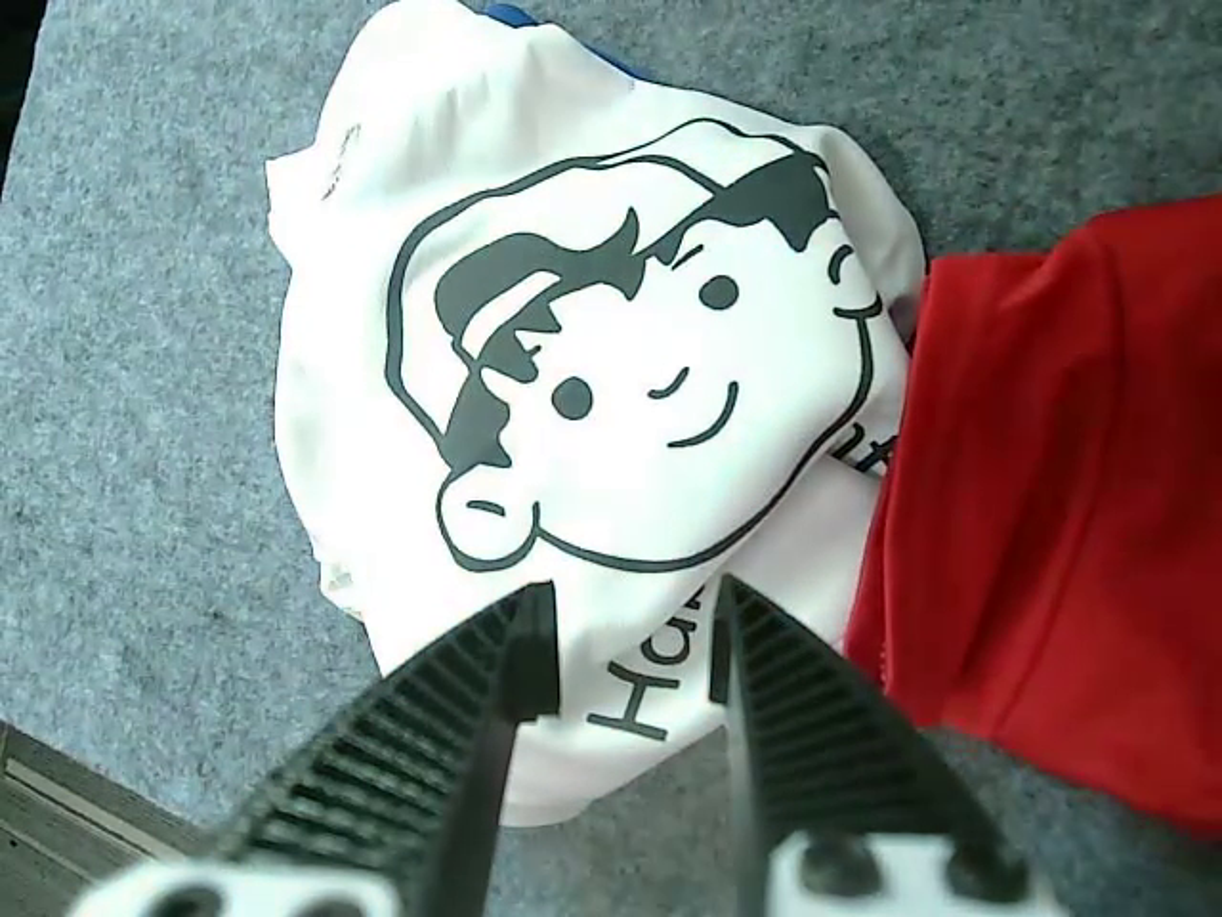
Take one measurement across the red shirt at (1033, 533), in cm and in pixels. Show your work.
True span ~ 12.6 cm
Edges: (1033, 255), (1033, 763)
Apparent span = 763 - 255 = 508 px
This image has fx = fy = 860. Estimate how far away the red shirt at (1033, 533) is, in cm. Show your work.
Depth = focal length * true span / apparent span = 860 * 12.6 / 508 = 21.3 cm
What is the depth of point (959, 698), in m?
0.216
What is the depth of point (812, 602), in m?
0.201
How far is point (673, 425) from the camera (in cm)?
19.4
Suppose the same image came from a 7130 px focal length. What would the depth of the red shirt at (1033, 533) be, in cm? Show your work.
Depth = focal length * true span / apparent span = 7130 * 12.6 / 508 = 176.8 cm
